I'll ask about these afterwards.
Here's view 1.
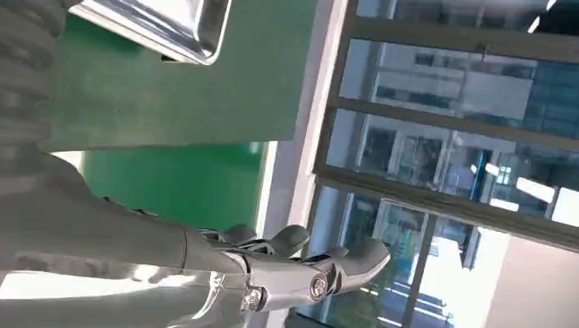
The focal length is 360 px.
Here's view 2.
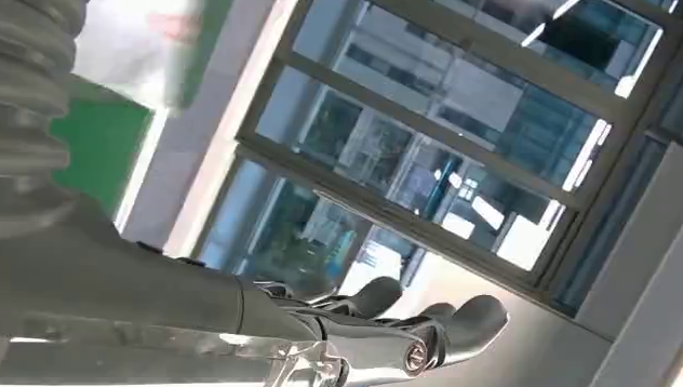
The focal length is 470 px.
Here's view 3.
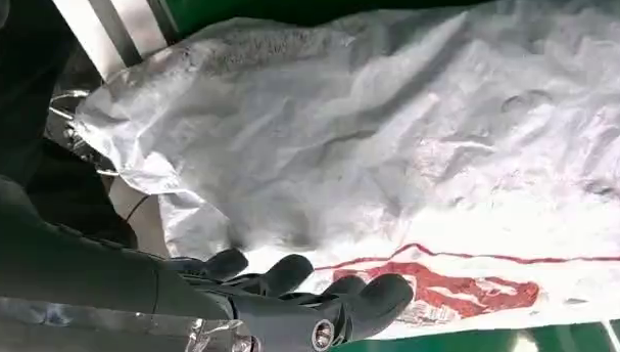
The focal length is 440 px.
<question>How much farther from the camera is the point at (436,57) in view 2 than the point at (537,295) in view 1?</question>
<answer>0.60 m</answer>
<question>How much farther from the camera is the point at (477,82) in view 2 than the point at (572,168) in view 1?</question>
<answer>0.53 m</answer>
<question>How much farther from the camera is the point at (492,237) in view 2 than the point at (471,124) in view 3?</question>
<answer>2.67 m</answer>
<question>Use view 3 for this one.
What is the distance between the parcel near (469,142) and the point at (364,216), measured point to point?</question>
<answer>roughly 0.08 m</answer>
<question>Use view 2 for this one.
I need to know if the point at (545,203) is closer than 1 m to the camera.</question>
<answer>nope</answer>
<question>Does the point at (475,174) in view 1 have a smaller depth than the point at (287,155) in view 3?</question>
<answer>nope</answer>
